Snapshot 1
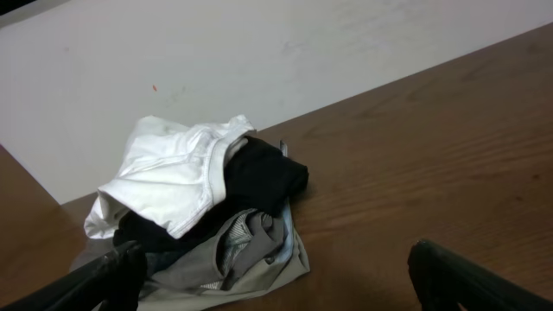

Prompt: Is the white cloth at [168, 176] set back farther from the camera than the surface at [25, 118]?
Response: no

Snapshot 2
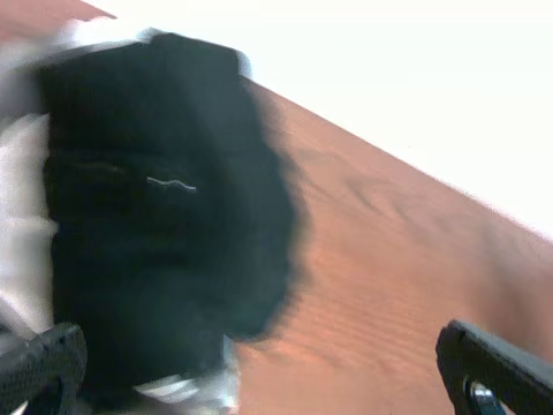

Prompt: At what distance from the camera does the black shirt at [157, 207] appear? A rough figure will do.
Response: 213 millimeters

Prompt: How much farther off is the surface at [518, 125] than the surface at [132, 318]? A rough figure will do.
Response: 370 millimeters

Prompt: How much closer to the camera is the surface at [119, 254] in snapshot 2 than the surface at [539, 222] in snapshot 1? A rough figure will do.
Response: 45 millimeters

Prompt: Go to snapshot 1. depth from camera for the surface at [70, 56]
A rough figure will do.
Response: 525 millimeters

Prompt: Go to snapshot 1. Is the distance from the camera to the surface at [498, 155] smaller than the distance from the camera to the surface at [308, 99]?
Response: yes

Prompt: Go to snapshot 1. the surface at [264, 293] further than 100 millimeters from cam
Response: yes

